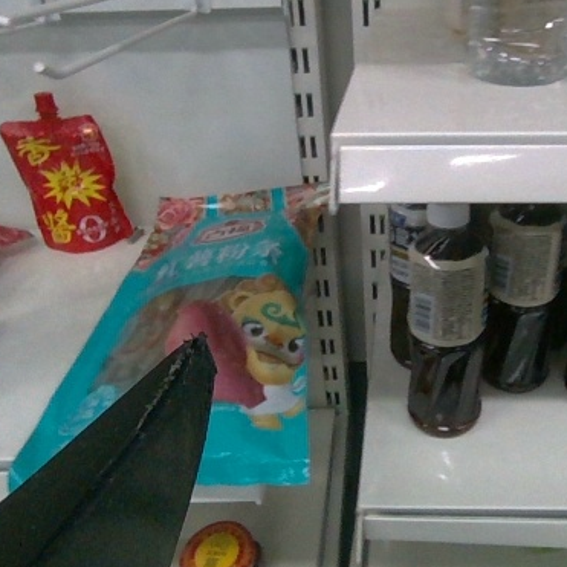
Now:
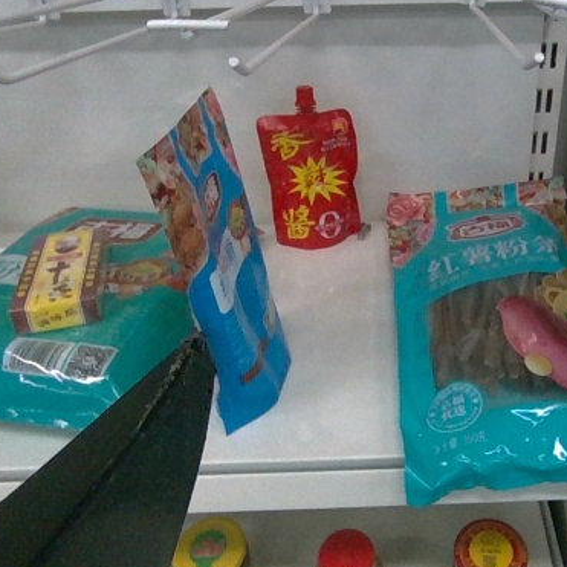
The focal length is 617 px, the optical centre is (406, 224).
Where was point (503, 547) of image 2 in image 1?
[230, 550]
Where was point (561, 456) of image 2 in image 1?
hidden
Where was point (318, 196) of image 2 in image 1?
[75, 200]
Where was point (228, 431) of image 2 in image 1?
out of view
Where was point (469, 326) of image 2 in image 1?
[156, 329]
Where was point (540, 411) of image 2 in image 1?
hidden
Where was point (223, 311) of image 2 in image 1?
out of view
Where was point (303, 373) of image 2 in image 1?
out of view
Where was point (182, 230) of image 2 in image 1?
out of view
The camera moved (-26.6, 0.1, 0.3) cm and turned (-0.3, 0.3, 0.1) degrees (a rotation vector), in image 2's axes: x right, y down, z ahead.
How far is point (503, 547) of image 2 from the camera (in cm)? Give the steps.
Match in image 1: (230, 550)
Lens distortion: small
Corrected for the turn = (230, 550) rotated by (0.3, -0.3, -0.1) degrees = (228, 547)
Parallax in x = 228 - 503 = -275 px
Pixels from centre = 228 - 406 = -178 px
Depth = (focal length * move right - pixels from centre * move ahead) / parallax = (617 * (-26.6) - (-178) * 0.3) / (-275) = (-16412.2 - (-53.4)) / (-275) = -16358.8 / (-275) = 59.5 cm
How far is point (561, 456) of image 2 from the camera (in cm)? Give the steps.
Match in image 1: hidden, so can't triangulate
Depth: about 39.7 cm
